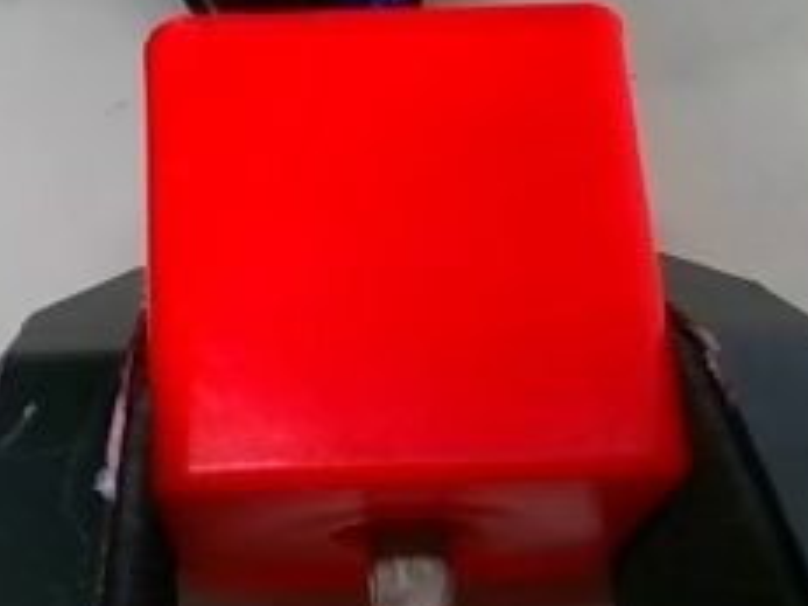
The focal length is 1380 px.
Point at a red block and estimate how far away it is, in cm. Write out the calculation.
Pixel: (407, 264)
Edges: (147, 312), (661, 290)
Span in the image = sqrt((661 - 147)**2 + (312 - 290)**2) = 514 px
Physical span ~ 2.9 cm
Depth = focal length * physical span / span in the image = 1380 * 2.9 / 514 = 7.8 cm
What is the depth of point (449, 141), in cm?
8.0
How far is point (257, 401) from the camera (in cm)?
7.4
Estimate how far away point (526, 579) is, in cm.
9.0
